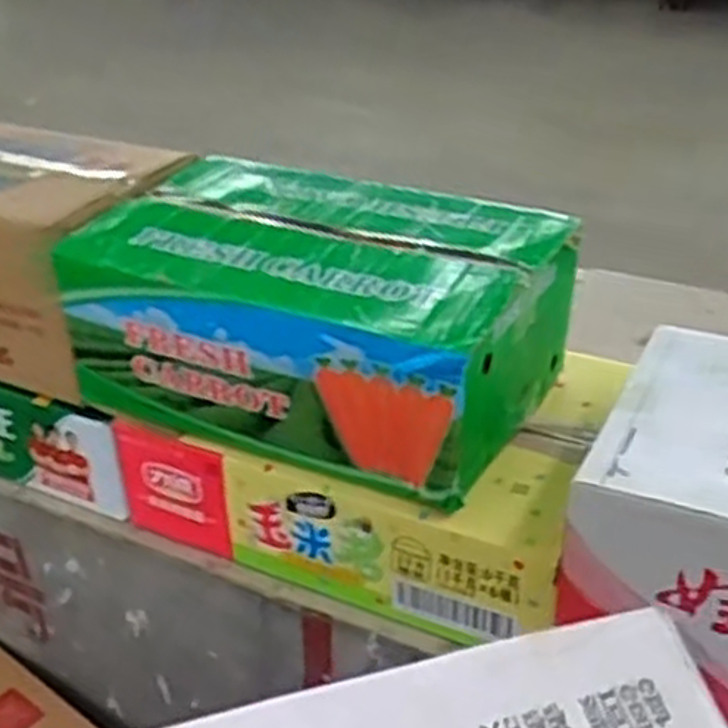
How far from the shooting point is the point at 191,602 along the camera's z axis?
3.377 feet

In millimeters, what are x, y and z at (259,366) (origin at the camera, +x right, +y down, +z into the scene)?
(-88, 3, 847)

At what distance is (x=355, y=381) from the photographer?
0.804m

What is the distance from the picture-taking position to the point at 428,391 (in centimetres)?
77.5

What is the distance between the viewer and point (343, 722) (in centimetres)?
40.9

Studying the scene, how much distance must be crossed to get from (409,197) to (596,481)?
35.1 centimetres

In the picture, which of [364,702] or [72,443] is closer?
[364,702]

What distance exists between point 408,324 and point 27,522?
0.583 metres

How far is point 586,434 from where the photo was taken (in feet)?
3.095

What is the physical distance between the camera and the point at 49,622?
1.182m

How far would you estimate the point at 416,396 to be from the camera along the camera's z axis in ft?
2.566

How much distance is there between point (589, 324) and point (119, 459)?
2.219 feet

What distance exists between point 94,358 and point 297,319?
25.4 cm

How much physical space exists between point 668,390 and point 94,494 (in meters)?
0.584

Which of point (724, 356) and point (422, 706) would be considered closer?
point (422, 706)

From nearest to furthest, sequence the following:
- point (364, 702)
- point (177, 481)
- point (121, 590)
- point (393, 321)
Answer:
point (364, 702) < point (393, 321) < point (177, 481) < point (121, 590)

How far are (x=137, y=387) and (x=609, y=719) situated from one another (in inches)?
23.35

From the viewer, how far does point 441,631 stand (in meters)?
0.894

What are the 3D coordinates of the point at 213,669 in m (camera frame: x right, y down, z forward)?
(-0.161, 0.328, 1.057)

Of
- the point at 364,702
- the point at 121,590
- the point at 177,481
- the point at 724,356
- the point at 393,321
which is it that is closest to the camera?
the point at 364,702

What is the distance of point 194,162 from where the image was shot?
104.9 centimetres

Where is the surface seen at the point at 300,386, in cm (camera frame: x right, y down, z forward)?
(-5.3, 1.9, 83.7)
